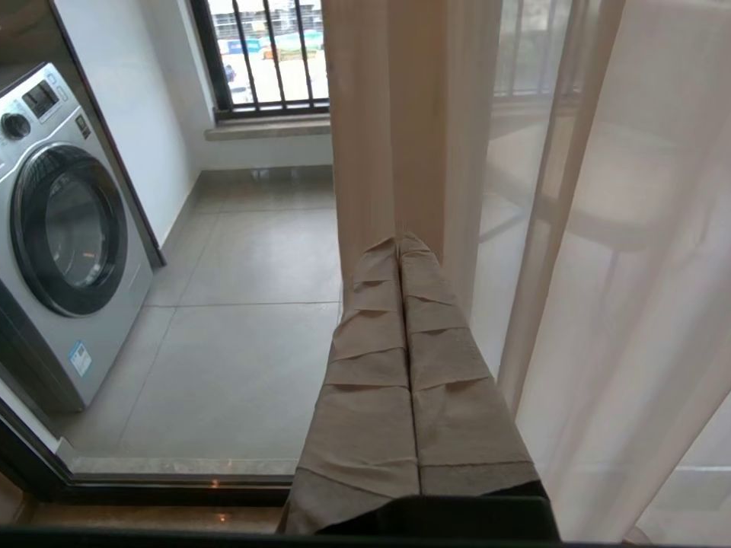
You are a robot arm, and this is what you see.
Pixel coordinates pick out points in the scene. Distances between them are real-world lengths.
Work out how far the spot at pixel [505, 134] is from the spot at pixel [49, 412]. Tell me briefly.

I get 146.8cm.

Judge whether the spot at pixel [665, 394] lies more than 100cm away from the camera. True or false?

false

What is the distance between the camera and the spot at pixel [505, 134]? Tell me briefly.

I'd say 35.4cm.

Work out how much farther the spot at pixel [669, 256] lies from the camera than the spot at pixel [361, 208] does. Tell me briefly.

By about 9.7cm.

